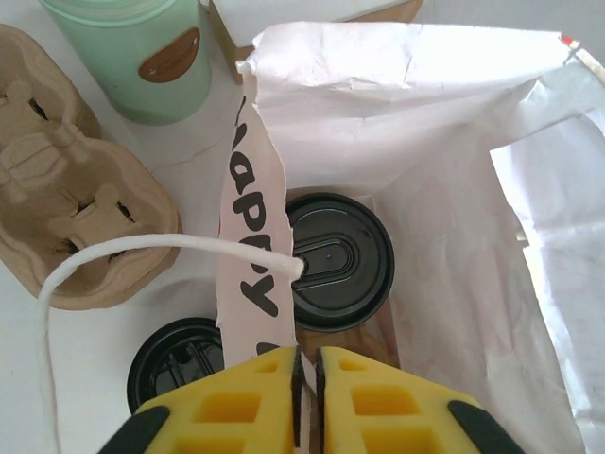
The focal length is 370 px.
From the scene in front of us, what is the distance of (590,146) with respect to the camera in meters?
0.144

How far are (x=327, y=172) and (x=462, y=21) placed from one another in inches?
13.73

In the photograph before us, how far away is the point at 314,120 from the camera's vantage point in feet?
0.545

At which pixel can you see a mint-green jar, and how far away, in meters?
(137,52), 0.260 meters

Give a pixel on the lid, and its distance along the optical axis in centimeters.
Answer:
(336, 260), 22.7 centimeters

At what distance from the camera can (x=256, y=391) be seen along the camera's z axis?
69 millimetres

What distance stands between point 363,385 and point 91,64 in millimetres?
310

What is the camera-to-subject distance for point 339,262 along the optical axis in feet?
0.747

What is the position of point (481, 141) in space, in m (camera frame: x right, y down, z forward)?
(0.090, -0.043, 0.186)

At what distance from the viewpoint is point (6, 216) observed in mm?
243

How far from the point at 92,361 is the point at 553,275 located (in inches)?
13.34

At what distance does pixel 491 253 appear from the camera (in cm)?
19.5

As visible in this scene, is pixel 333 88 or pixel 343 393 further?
pixel 333 88

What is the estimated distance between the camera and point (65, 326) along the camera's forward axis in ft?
1.032

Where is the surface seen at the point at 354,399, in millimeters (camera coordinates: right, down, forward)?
(9, 31, 67)

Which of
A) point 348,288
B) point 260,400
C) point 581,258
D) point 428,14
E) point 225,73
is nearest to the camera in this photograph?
point 260,400

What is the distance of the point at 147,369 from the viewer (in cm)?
27.0

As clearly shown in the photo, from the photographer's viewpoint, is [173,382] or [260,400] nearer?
[260,400]

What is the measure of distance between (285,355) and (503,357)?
0.159 m

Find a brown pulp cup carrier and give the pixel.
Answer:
[67,227]
